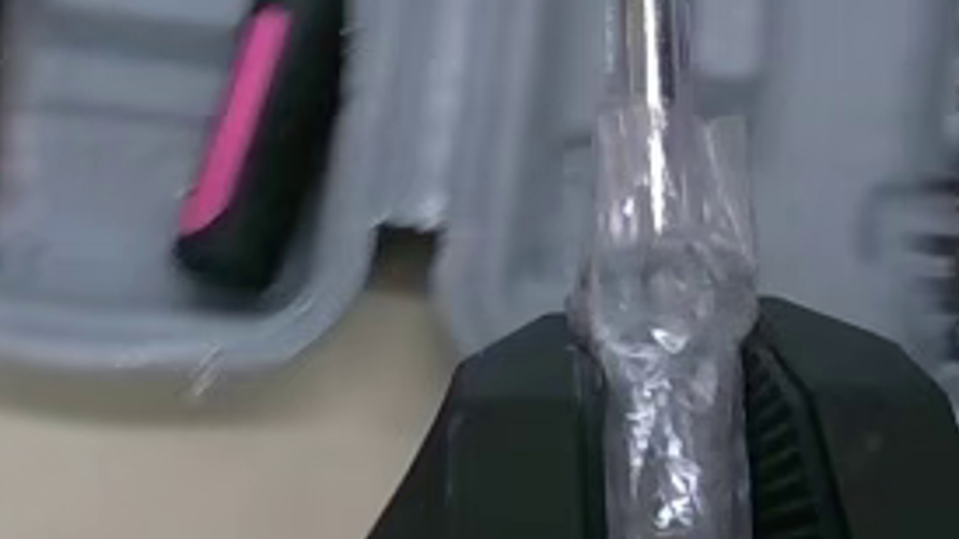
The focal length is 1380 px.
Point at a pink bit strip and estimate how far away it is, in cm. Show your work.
Position in the image: (271, 26)
Edge pixels: (199, 228), (278, 7)
Size in pixels = √((278 − 199)² + (228 − 7)²) = 235 px
Actual size ≈ 2.9 cm
Distance = focal length × actual size / size in pixels = 1380 × 2.9 / 235 = 17.0 cm
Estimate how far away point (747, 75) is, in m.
0.176
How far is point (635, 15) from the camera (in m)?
0.107
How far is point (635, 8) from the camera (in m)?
0.108
